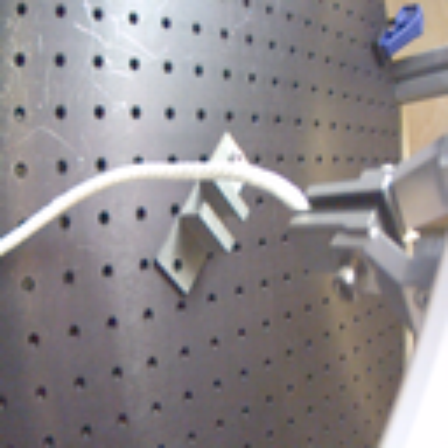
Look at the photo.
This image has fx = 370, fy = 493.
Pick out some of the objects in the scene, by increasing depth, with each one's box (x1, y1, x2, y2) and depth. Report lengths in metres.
1. gray metal bracket: [154, 133, 248, 294], 0.243 m
2. blue clamp: [374, 4, 424, 63], 0.383 m

